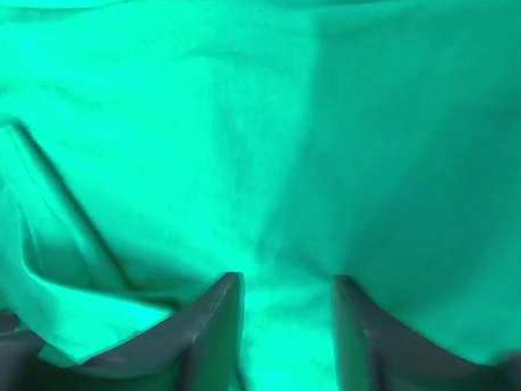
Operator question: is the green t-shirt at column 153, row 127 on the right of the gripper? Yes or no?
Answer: no
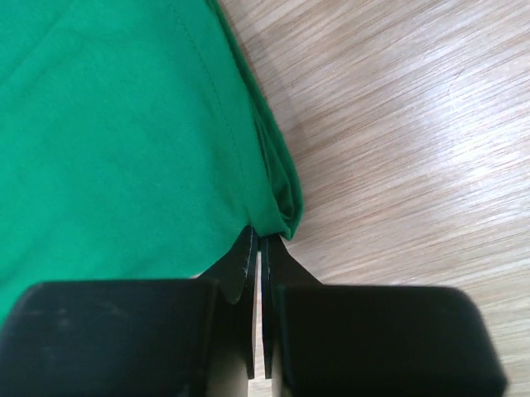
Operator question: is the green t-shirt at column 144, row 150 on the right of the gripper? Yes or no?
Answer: no
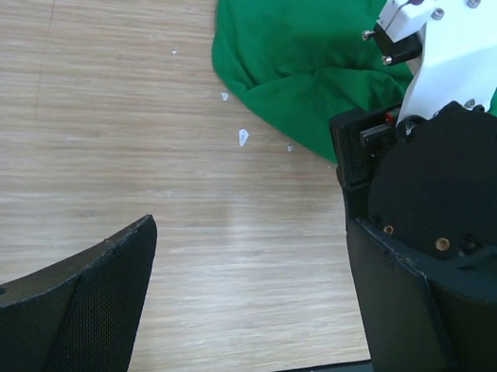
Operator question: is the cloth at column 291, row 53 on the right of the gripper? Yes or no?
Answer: yes
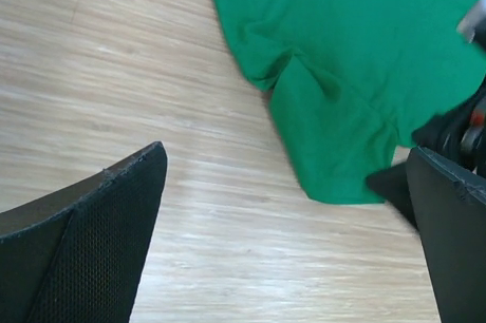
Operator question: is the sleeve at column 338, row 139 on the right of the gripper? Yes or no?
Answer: yes
